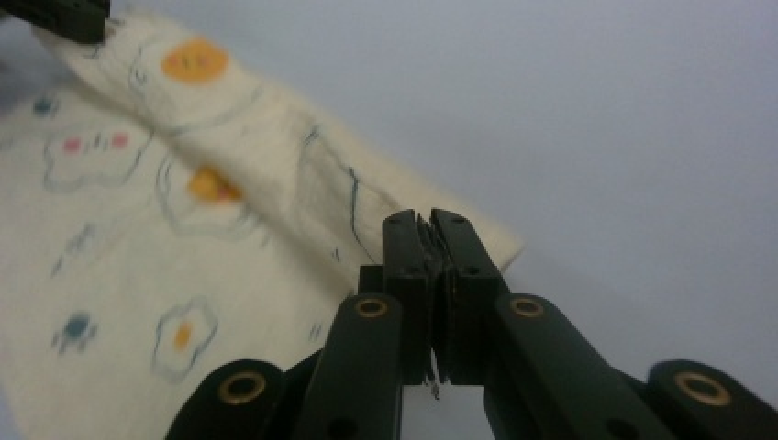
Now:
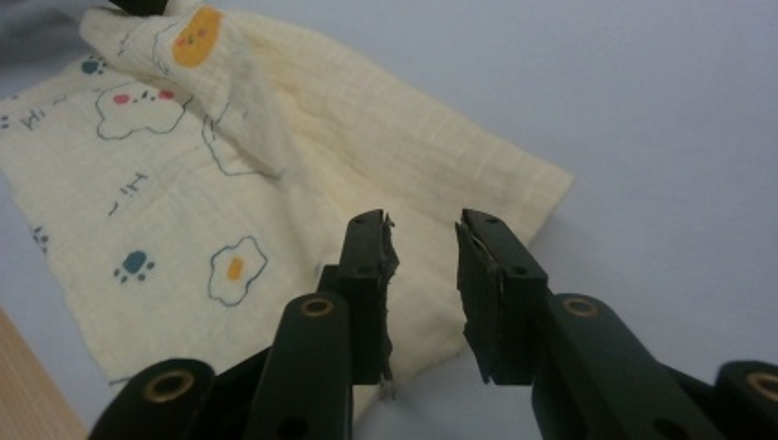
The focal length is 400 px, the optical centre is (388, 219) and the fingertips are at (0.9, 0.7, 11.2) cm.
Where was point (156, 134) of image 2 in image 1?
[107, 184]
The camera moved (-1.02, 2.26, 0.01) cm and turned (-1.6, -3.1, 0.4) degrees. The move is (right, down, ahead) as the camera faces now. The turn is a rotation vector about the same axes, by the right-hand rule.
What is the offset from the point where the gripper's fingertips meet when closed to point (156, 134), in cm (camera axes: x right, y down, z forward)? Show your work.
Match in image 1: (107, 184)
Lens distortion: small
Without the rotation = (107, 184) rotated by (1.6, 3.1, -0.4) degrees = (137, 176)
Shift in y = 176 − 134 = 42 px
Pixels from centre = 176 − 219 = -43 px
Depth = (focal length × move down − pixels from centre × move ahead) ÷ shift = (400 × 2.26 − (-43) × 0.01) ÷ 42 = (904 − (-0.43)) ÷ 42 = 904.43 ÷ 42 = 21.5 cm
Right of the camera = (x − centre x) × depth ÷ focal length = (156 − 388) × 21.5 ÷ 400 = -12.5 cm
Down from the camera = (y − centre y) × depth ÷ focal length = (134 − 219) × 21.5 ÷ 400 = -4.6 cm
Offset = (right, down, depth) − fingertips = (-12.5, -4.6, 21.5) − (0.9, 0.7, 11.2) = (-13.4, -5.3, 10.3) cm
Between the fingers? no
